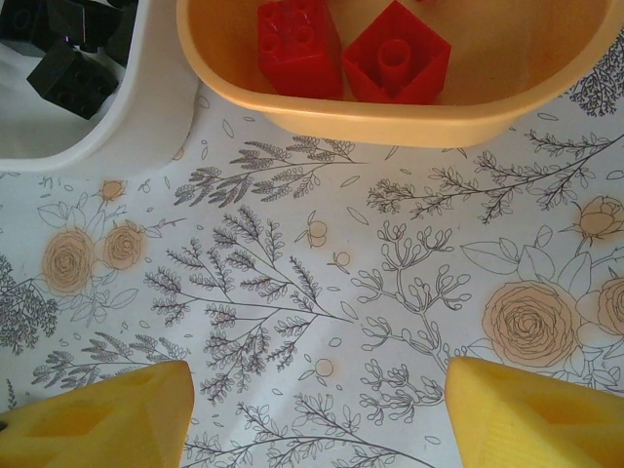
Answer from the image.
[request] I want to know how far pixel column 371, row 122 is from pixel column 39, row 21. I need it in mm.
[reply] 234
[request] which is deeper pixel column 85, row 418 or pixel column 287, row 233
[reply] pixel column 287, row 233
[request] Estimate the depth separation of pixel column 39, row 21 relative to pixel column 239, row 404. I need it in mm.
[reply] 36
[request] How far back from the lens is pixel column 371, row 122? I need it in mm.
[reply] 133
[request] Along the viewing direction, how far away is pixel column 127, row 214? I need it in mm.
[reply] 229
